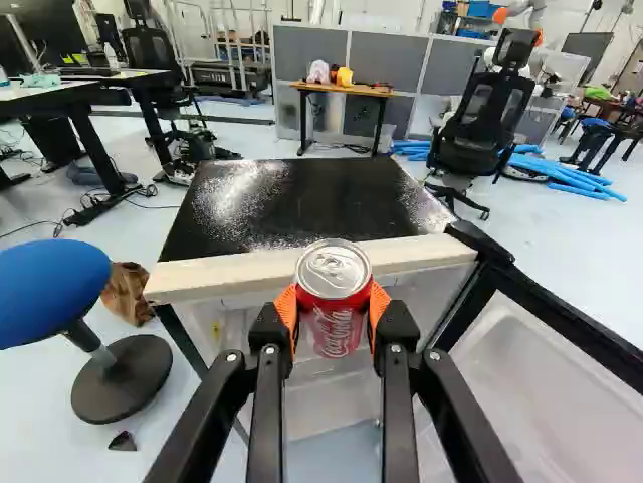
**Question:** need width of the can
[cm]
**Answer:** Approx. 4.8 cm

**Question:** checking depth order, the can or the brown paper bag nearer the camera?
**Answer:** The can

